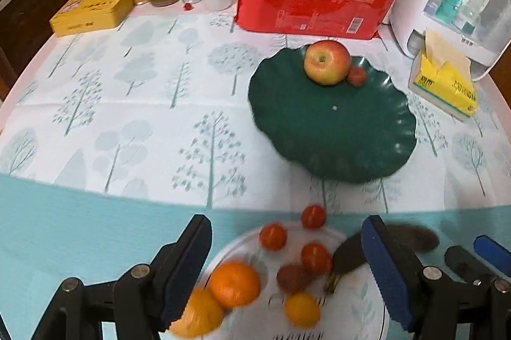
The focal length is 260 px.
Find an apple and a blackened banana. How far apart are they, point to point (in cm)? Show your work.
Apple: at (326, 62), depth ≈ 34.9 cm
Blackened banana: at (347, 258), depth ≈ 24.1 cm
Offset in the image plane ≈ 23.2 cm
Depth offset = 34.9 - 24.1 = 10.8 cm
Distance = sqrt(offset in the image plane^2 + depth offset^2) = sqrt(23.2^2 + 10.8^2) = 25.6 cm
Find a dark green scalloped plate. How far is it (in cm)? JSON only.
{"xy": [341, 136], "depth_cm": 34.0}
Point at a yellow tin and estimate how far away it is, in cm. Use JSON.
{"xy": [90, 11], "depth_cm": 36.2}
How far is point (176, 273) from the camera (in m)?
0.076
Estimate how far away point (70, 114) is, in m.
0.293
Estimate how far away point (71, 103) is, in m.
0.303
